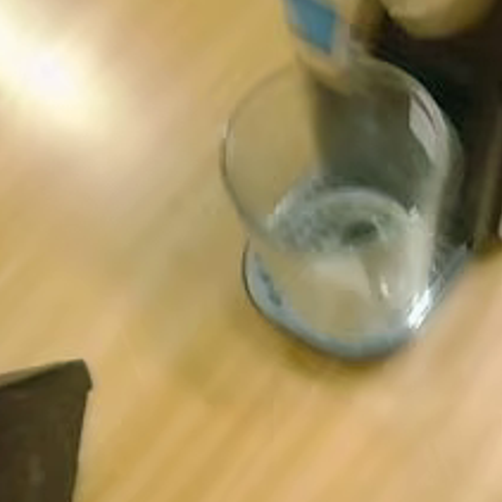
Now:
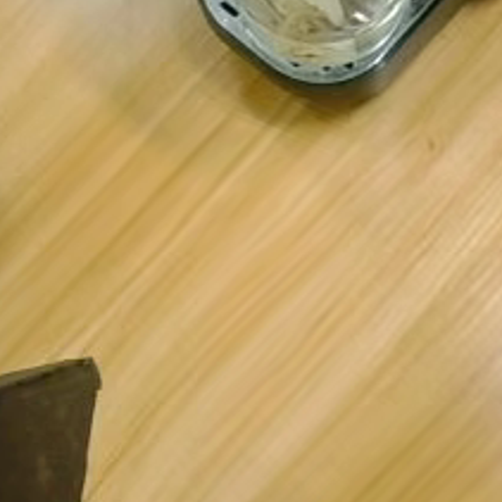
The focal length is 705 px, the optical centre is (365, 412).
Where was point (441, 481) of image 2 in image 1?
out of view
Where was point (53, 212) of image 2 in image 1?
[125, 481]
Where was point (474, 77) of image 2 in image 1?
[489, 323]
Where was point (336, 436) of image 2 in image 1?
out of view
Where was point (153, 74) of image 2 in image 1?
[207, 349]
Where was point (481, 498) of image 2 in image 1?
out of view
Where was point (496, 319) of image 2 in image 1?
out of view
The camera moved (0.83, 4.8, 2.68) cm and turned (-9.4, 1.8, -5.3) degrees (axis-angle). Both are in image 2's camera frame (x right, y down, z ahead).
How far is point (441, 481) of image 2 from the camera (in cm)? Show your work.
Same point in image 1: out of view, so can't triangulate
Depth ~ 26.5 cm
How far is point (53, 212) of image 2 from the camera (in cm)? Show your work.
Same point in image 1: (125, 481)
Lens distortion: small
Without the rotation = (125, 481) rotated by (9.4, -1.8, 5.3) degrees = (100, 342)
Parallax in y = 342 - 212 = 130 px
Pixels from centre = 342 - 412 = -70 px
Depth = (focal length * move down - pixels from centre * move ahead) / parallax = (705 * 4.8 - (-70) * 2.68) / 130 = (3384 - (-187.6)) / 130 = 3571.6 / 130 = 27.5 cm
